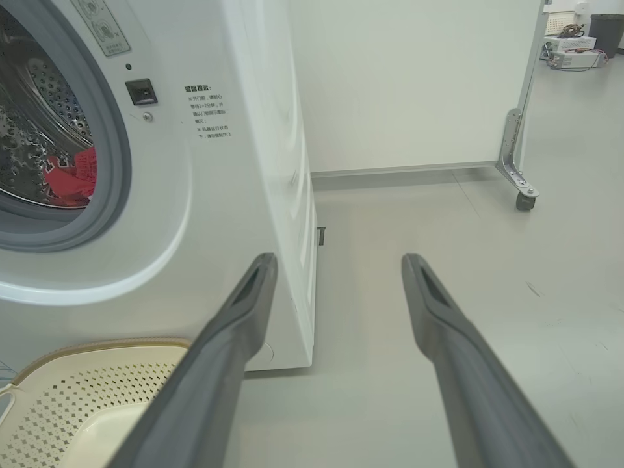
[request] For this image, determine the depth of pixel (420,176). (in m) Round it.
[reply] Pixel (420,176) sits about 1.03 m away.
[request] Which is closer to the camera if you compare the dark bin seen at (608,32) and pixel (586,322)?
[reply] The closer one is pixel (586,322).
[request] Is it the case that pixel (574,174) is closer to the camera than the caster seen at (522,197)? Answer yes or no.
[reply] No
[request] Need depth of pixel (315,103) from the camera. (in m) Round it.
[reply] Estimated at 0.84 m.
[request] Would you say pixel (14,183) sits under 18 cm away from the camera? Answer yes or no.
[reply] No
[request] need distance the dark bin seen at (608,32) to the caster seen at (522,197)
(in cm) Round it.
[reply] 221 cm
